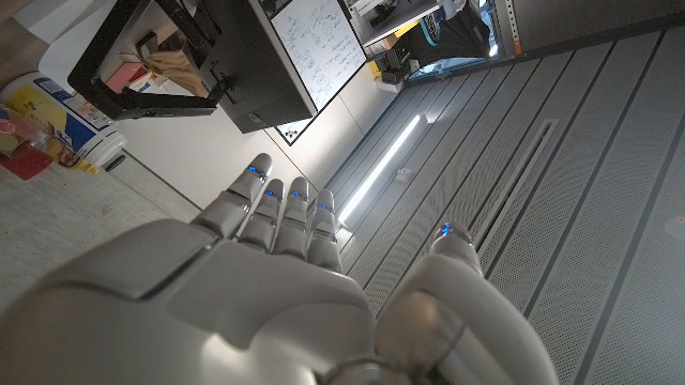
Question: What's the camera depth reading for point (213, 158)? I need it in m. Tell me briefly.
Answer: Point (213, 158) appears at a camera distance of 2.06 metres.

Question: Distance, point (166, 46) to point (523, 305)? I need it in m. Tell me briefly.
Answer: The straight-line distance between point (166, 46) and point (523, 305) is 2.05 metres.

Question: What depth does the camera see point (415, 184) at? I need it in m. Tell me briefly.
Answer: The depth of point (415, 184) is 1.91 metres.

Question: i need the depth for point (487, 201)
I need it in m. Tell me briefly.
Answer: Looking through the camera, point (487, 201) is about 1.46 metres away.

